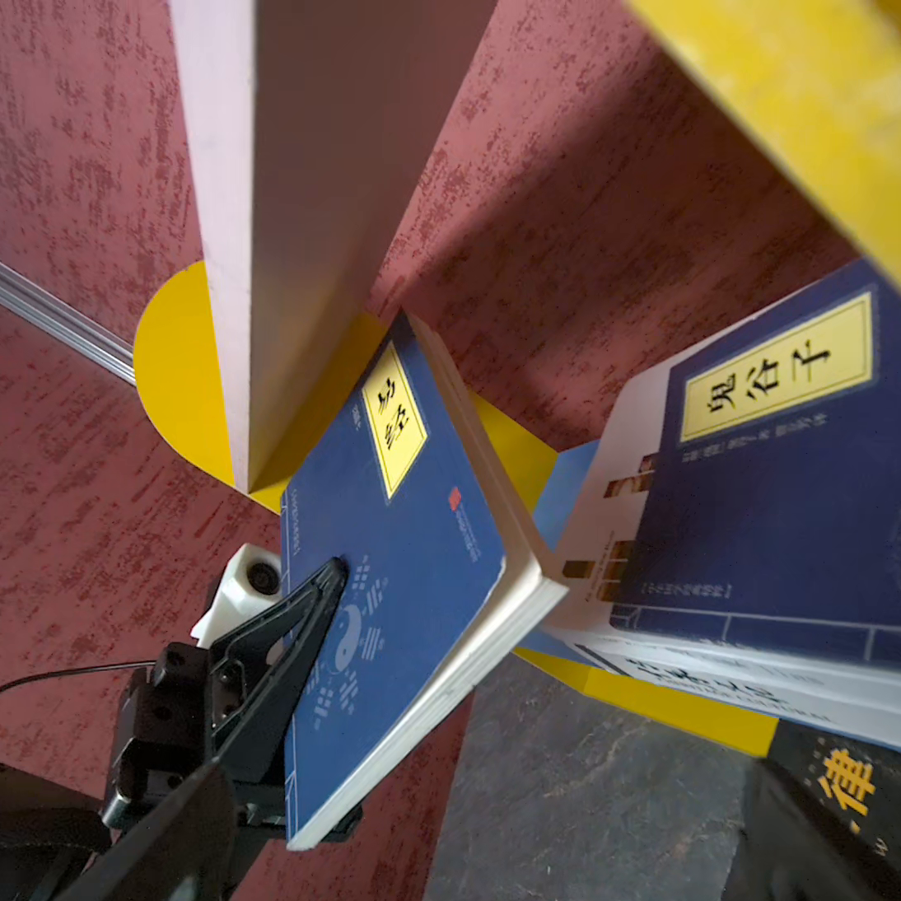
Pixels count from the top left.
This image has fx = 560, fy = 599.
TCP vertical move in camera frame for the yellow label seen at (805,365): Up.
the book seen at (399,499) L/R of the fingertips: Left.
forward reach from fingertips to the yellow label seen at (805,365): 14 centimetres.
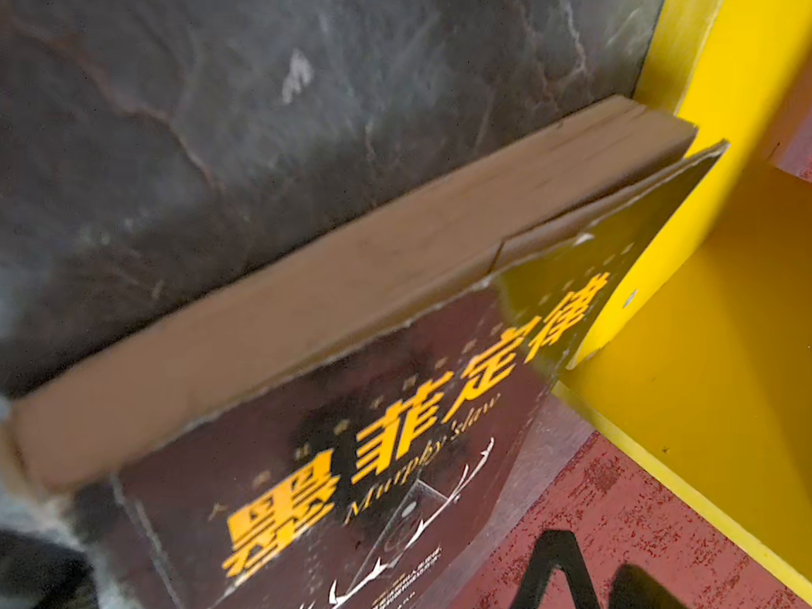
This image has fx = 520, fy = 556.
TCP vertical move in camera frame for the book seen at (269,460): Up.
the book seen at (269,460) L/R of the fingertips: Left.
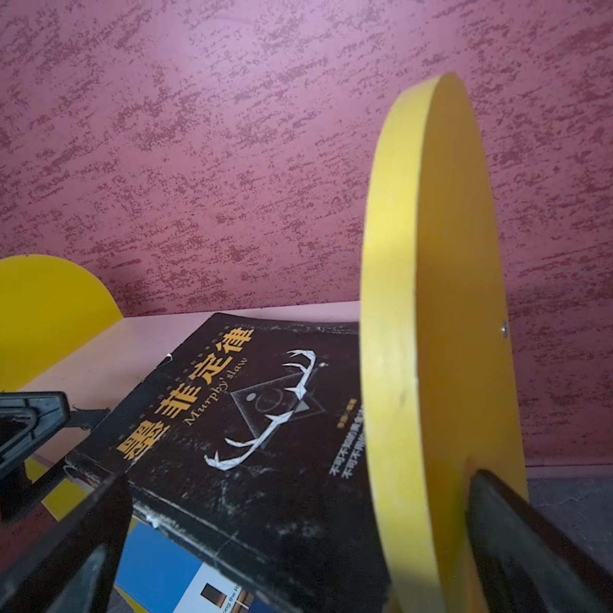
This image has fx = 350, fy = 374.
the black book seen at (233,439) L/R of the fingertips: Left.
